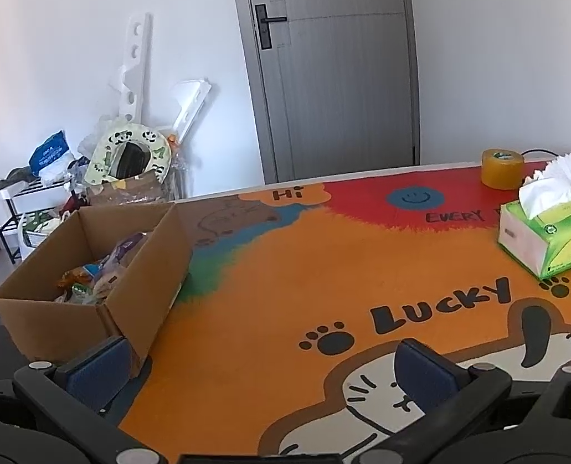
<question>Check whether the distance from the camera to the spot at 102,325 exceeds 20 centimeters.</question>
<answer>Yes.</answer>
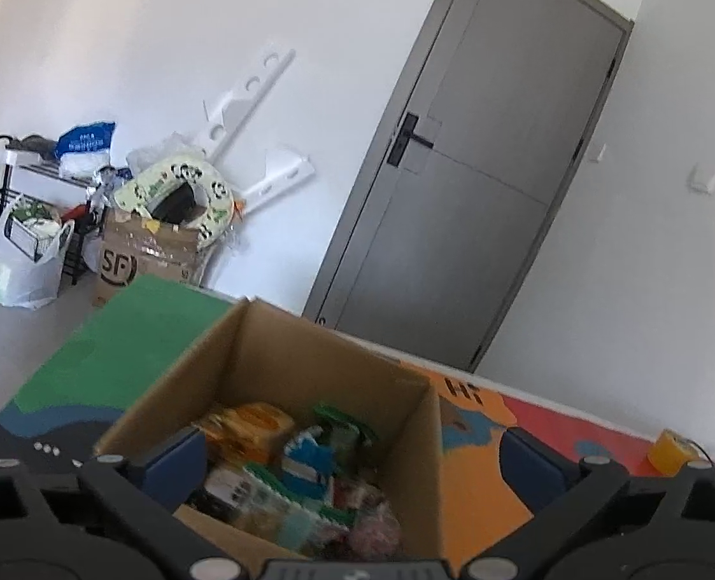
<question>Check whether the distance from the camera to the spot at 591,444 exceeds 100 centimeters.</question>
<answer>No.</answer>
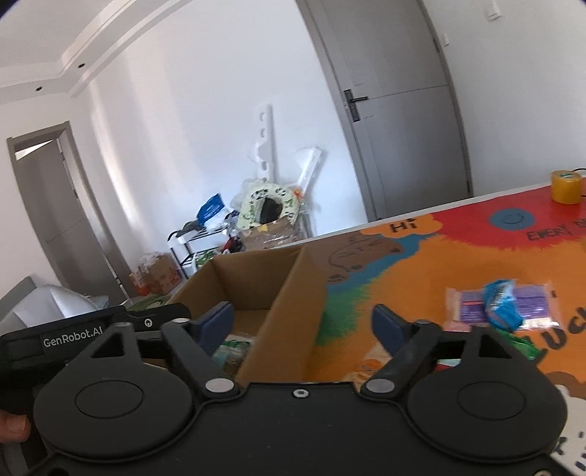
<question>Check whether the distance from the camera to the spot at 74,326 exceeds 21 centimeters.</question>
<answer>No.</answer>
